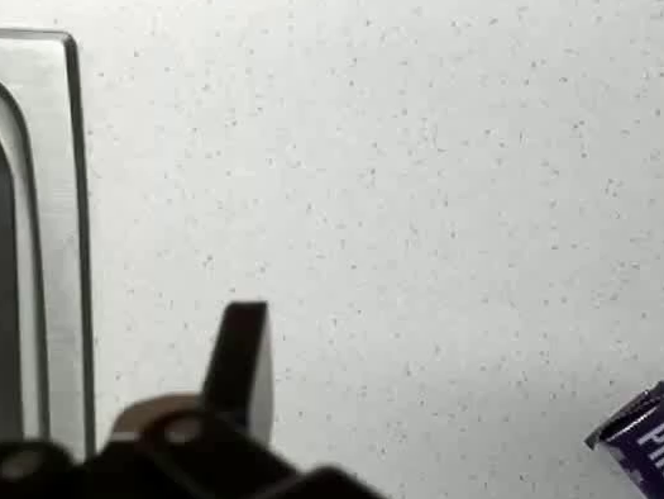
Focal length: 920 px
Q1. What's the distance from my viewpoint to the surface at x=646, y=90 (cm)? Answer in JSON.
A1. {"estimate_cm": 43.6}

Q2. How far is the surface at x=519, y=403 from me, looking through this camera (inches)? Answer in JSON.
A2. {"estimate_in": 18.7}

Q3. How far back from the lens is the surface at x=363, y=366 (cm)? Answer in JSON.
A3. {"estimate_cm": 49.5}

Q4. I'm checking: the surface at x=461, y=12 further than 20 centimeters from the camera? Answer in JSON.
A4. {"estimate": true}

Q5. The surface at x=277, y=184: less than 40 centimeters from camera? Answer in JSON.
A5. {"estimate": false}

